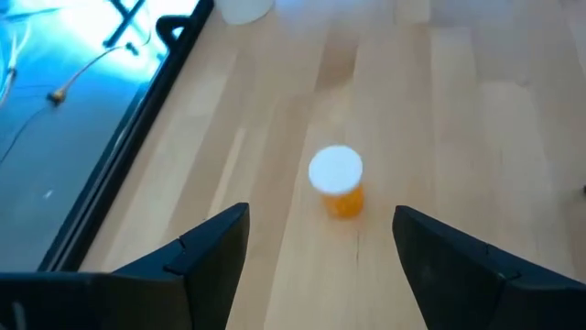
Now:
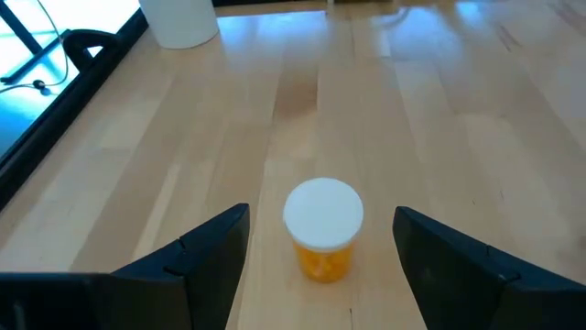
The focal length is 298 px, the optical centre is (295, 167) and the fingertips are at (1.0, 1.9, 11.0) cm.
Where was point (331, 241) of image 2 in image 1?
[339, 190]
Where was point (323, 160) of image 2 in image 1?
[353, 126]
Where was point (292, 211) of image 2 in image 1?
[314, 169]
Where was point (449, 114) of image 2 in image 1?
[473, 83]
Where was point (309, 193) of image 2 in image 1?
[326, 160]
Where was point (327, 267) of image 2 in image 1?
[342, 207]
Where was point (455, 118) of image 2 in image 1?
[478, 87]
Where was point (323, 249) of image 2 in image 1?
[333, 195]
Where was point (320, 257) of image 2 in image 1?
[335, 199]
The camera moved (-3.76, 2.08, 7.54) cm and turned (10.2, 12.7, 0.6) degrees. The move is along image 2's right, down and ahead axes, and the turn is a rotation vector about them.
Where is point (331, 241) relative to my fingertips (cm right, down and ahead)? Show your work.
Match in image 1: (339, 190)
Lens distortion: small
With the camera's turn undone = (339, 190) rotated by (-10.2, -12.7, -0.6) degrees = (273, 244)
Parallax in x = 273 − 331 = -58 px
Pixels from centre = 273 − 295 = -22 px
Depth = (focal length × move right − pixels from centre × move ahead) / parallax = (298 × (-3.76) − (-22) × 7.54) / (-58) = (-1120.48 − (-165.88)) / (-58) = -954.6 / (-58) = 16.5 cm
Right of the camera = (x − centre x) × depth / focal length = (331 − 295) × 16.5 / 298 = 2.0 cm
Down from the camera = (y − centre y) × depth / focal length = (241 − 167) × 16.5 / 298 = 4.1 cm
From the fingertips = (right, down, depth) − fingertips = (2.0, 4.1, 16.5) − (1.0, 1.9, 11.0) = (1.0, 2.2, 5.5) cm
Would closing now pinch that exact spot? no
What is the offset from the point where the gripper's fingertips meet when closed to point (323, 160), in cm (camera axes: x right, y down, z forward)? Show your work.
Match in image 1: (353, 126)
Lens distortion: small
With the camera's turn undone = (353, 126) rotated by (-10.2, -12.7, -0.6) degrees = (286, 180)
Parallax in x = 286 − 323 = -37 px
Pixels from centre = 286 − 295 = -9 px
Depth = (focal length × move right − pixels from centre × move ahead) / parallax = (298 × (-3.76) − (-9) × 7.54) / (-37) = (-1120.48 − (-67.86)) / (-37) = -1052.62 / (-37) = 28.4 cm
Right of the camera = (x − centre x) × depth / focal length = (323 − 295) × 28.4 / 298 = 2.7 cm
Down from the camera = (y − centre y) × depth / focal length = (160 − 167) × 28.4 / 298 = -0.7 cm
From the fingertips = (right, down, depth) − fingertips = (2.7, -0.7, 28.4) − (1.0, 1.9, 11.0) = (1.7, -2.6, 17.4) cm
Would closing now pinch that exact spot? no
